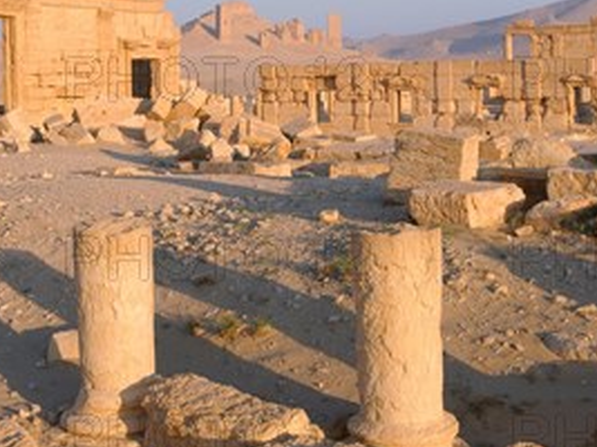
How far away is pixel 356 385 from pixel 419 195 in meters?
2.74

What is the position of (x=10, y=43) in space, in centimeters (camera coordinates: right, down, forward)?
(-637, -397, 2396)

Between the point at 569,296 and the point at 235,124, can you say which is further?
the point at 235,124

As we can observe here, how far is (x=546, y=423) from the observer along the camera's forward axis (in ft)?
22.7

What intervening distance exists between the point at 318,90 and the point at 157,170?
489 inches

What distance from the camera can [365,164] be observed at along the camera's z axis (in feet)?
46.6

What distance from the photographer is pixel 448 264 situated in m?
8.72

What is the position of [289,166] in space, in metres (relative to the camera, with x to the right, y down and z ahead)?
(-0.12, -0.76, 14.51)

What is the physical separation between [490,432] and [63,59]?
19.8m

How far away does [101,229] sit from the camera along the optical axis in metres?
7.35

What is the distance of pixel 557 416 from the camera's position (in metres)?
6.94

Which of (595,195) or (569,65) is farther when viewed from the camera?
(569,65)

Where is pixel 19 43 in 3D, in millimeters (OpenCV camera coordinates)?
(-6140, -3948, 23827)

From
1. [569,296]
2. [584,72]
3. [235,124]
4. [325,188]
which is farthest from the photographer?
[584,72]

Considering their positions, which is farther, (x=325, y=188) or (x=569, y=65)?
(x=569, y=65)

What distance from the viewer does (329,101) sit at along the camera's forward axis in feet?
95.5

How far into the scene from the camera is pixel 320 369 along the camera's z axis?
7.66 metres

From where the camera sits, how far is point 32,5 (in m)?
24.0

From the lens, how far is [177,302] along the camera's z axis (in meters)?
8.70

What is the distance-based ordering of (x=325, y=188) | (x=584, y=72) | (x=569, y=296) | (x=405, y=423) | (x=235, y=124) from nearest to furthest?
(x=405, y=423) < (x=569, y=296) < (x=325, y=188) < (x=235, y=124) < (x=584, y=72)

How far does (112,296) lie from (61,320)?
1.65 m

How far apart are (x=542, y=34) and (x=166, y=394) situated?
3412cm

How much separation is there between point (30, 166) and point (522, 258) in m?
8.39
